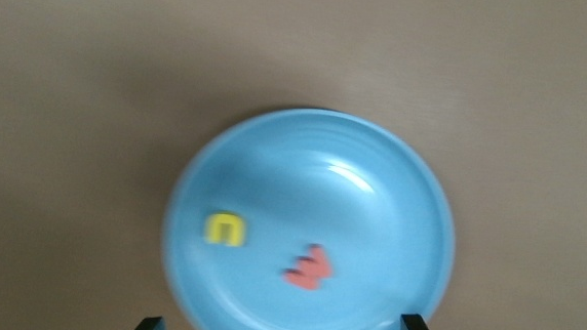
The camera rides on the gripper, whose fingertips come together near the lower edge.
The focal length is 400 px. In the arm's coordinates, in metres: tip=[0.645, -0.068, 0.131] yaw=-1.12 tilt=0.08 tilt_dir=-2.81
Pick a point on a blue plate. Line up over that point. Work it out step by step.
Blue plate: at (309, 225)
Spot straight below the gripper: (295, 223)
Gap right in the image ≈ 0.010 m
Gap up in the image ≈ -0.002 m
Image right, in the arm's axes = (cos(yaw), sin(yaw)) = (cos(-1.12), sin(-1.12)) = (0.436, -0.900)
Image up, in the arm's axes = (-sin(yaw), cos(yaw)) = (0.900, 0.436)
Move = gap right · image right + gap up · image up = 0.010 · (0.436, -0.900) + (-0.002) · (0.900, 0.436) = (0.003, -0.010) m
Target = tip + move = (0.645, -0.068) + (0.003, -0.010) = (0.648, -0.078) m
Distance to move = √(0.003² + (-0.010)²) = 0.010 m
Lined up to begin with (within 0.02 m)? 0.010 < 0.02, so yes
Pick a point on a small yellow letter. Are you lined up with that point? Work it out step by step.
Small yellow letter: at (227, 225)
Spot straight below the gripper: (295, 223)
Gap right in the image ≈ -0.049 m
Gap up in the image ≈ 0.000 m
Image right, in the arm's axes = (cos(yaw), sin(yaw)) = (cos(-1.12), sin(-1.12)) = (0.436, -0.900)
Image up, in the arm's axes = (-sin(yaw), cos(yaw)) = (0.900, 0.436)
Move = gap right · image right + gap up · image up = -0.049 · (0.436, -0.900) + 0.000 · (0.900, 0.436) = (-0.021, 0.044) m
Target = tip + move = (0.645, -0.068) + (-0.021, 0.044) = (0.624, -0.024) m
Distance to move = √((-0.021)² + 0.044²) = 0.049 m
Lined up (within 0.02 m)? 0.049 ≥ 0.02, so no
